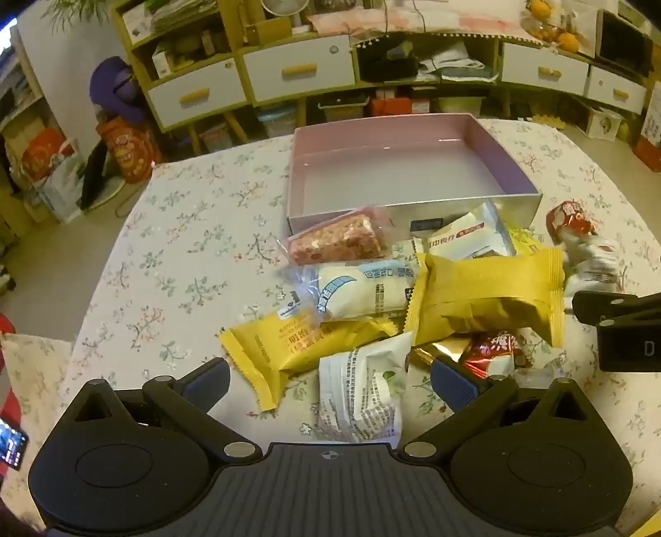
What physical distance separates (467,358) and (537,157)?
365mm

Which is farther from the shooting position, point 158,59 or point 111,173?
point 111,173

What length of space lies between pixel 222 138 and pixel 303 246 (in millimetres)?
1093

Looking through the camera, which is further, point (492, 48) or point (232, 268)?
point (492, 48)

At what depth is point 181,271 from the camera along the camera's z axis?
0.318m

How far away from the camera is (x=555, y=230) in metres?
0.261

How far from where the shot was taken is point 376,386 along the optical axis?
178mm

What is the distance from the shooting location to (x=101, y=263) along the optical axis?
2.945 ft

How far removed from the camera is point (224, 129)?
3.445ft

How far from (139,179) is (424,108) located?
1.244 meters

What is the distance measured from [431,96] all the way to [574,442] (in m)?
1.213

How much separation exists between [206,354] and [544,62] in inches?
54.09

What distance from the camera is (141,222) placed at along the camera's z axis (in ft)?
1.298

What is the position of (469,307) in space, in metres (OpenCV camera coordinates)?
(0.087, 0.013, 0.182)

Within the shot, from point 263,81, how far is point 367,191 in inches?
33.33

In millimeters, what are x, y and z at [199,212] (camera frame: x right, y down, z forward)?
(-177, -99, 379)

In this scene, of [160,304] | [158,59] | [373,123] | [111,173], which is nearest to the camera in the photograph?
[160,304]

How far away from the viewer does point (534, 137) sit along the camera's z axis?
15.40 inches

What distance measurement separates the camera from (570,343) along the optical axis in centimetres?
19.8

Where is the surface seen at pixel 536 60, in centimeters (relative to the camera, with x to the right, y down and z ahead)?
(76.4, -84.3, 72.5)

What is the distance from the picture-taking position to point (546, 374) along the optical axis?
182 millimetres

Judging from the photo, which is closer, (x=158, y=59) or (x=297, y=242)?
(x=297, y=242)

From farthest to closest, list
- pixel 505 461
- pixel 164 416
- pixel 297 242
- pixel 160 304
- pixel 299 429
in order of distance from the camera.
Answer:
pixel 160 304 → pixel 297 242 → pixel 299 429 → pixel 164 416 → pixel 505 461
